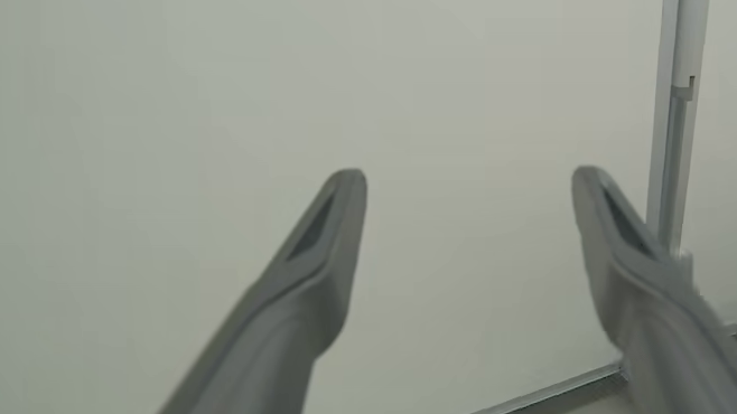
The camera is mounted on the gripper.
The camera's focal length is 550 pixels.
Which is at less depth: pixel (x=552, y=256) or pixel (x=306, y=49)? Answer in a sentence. Between pixel (x=552, y=256) and pixel (x=306, y=49), the one closer to the camera is pixel (x=306, y=49).
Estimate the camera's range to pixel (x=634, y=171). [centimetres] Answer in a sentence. The distance from the camera to pixel (x=634, y=171) is 67.8 cm.
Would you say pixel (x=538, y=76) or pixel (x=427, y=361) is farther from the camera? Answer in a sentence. Between pixel (x=538, y=76) and pixel (x=427, y=361), the object deeper in the scene is pixel (x=427, y=361).
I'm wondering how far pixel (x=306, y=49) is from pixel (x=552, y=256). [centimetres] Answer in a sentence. The Euclidean distance from pixel (x=552, y=256) to pixel (x=306, y=49) measures 40.2 cm.
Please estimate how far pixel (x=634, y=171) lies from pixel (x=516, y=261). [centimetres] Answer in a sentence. Measured in 3D, the distance from pixel (x=634, y=171) to pixel (x=516, y=261) is 20.2 cm.
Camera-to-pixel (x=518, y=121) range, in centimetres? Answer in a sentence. The distance from the camera to pixel (x=518, y=121) is 61.2 cm.
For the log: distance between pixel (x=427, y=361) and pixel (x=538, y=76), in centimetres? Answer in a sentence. The 3D distance between pixel (x=427, y=361) and pixel (x=538, y=76) comes to 37.6 cm.
